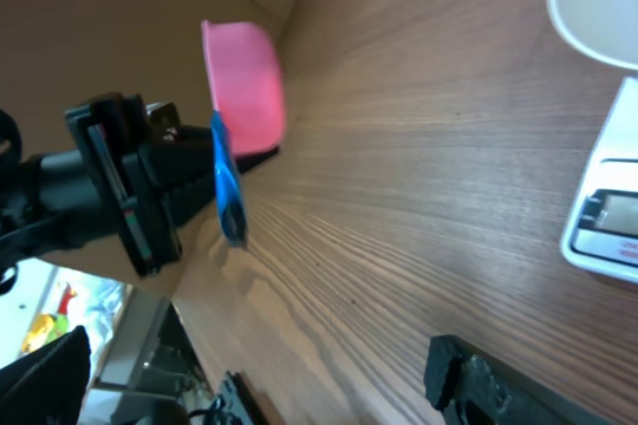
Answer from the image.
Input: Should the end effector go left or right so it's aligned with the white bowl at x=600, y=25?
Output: right
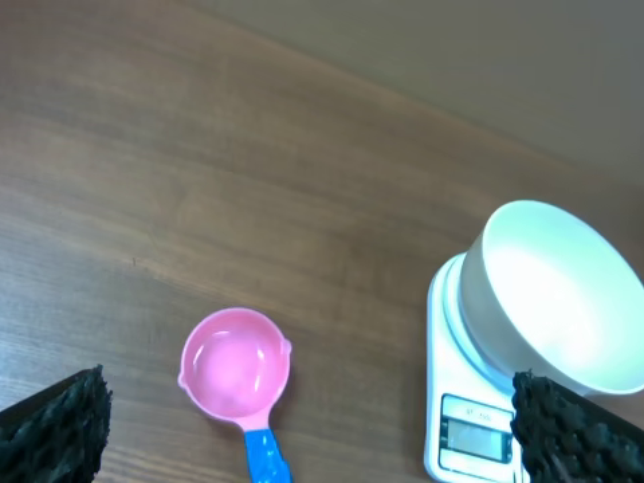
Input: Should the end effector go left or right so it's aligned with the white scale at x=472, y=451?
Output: right
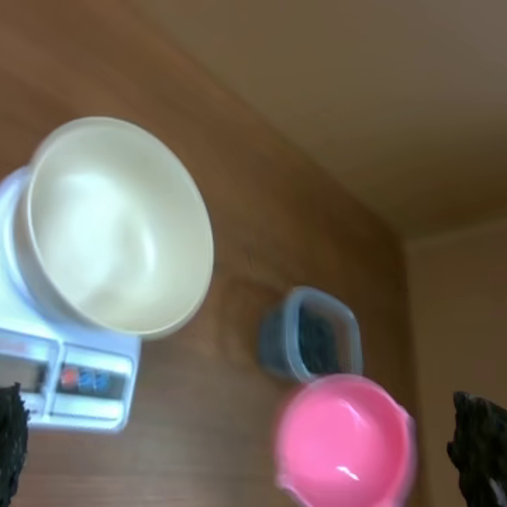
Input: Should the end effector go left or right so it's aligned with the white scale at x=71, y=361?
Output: left
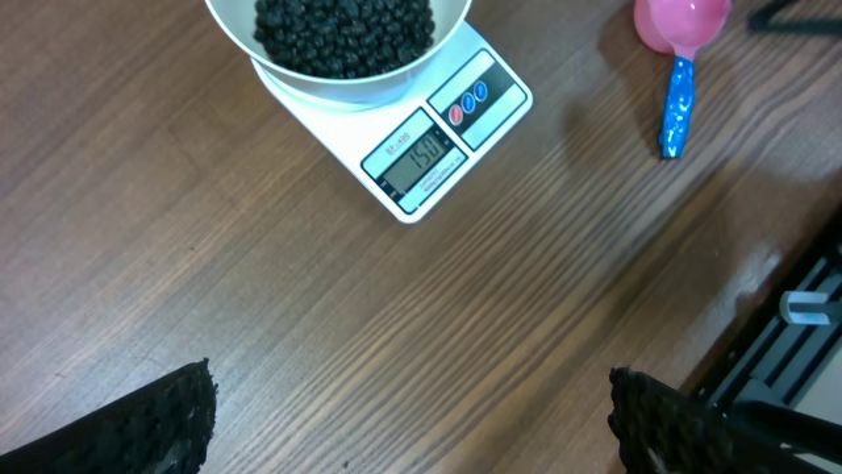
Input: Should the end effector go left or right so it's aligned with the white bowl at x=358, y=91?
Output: left
